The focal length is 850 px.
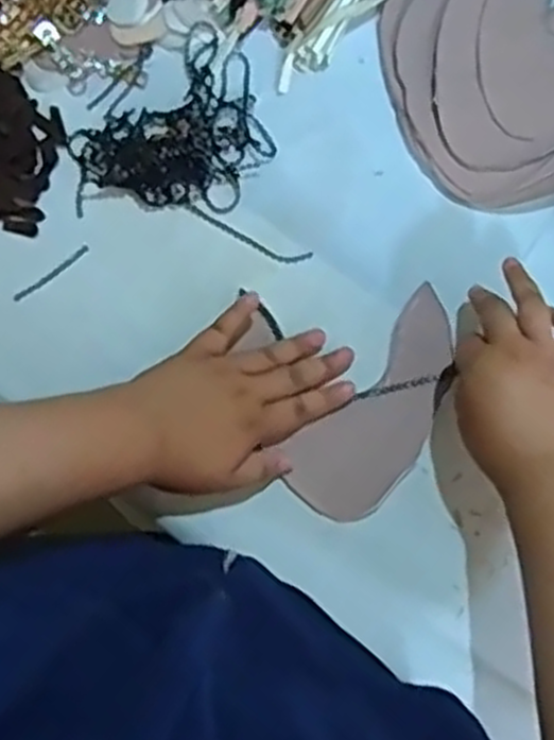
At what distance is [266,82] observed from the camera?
674mm

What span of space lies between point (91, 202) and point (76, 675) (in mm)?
453

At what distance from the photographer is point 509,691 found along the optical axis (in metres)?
0.569

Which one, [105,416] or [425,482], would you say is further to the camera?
[425,482]

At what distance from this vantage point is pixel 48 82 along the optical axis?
0.683 m

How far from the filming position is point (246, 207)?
0.658 metres

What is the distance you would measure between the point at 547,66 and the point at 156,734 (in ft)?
1.884

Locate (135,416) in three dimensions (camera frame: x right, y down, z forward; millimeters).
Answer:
(-84, 27, 516)

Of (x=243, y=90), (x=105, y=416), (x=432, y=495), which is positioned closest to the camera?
(x=105, y=416)

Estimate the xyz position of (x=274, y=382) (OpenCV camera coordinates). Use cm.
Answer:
(-0.2, 0.9, 61.1)

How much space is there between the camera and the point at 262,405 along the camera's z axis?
601mm

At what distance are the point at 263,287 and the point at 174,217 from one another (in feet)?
0.295

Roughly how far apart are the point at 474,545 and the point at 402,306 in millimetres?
181

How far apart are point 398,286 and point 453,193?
0.279ft

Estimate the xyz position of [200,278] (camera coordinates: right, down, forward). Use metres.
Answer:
(-0.058, -0.070, 0.647)

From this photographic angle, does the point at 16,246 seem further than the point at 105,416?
Yes

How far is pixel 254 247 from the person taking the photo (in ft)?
2.137

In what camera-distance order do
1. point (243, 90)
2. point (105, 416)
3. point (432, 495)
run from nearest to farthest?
1. point (105, 416)
2. point (432, 495)
3. point (243, 90)

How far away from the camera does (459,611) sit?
23.46 inches

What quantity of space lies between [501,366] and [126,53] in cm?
39.6

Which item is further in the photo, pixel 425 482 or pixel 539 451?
pixel 425 482

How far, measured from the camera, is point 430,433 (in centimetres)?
62.0

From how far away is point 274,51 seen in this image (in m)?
0.675
